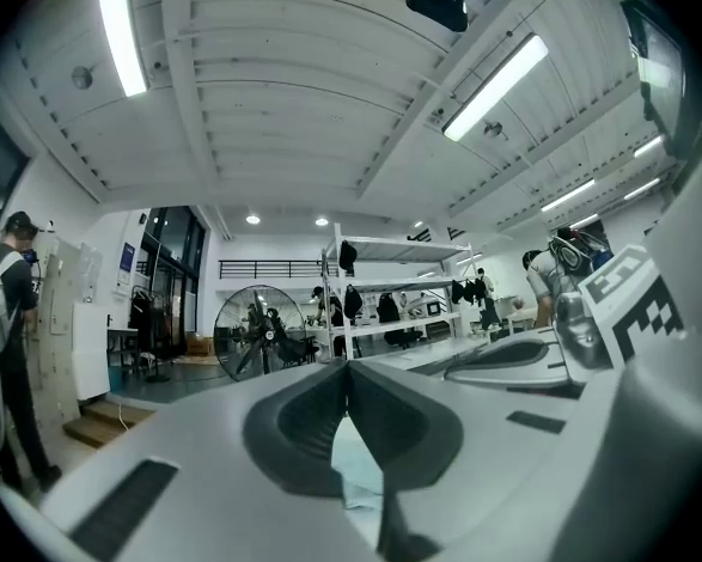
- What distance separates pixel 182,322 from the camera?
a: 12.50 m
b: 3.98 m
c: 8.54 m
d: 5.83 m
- b
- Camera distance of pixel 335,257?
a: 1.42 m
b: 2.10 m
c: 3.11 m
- b
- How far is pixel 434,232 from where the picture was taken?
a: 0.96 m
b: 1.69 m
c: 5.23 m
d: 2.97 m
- d
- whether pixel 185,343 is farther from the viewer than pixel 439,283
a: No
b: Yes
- b
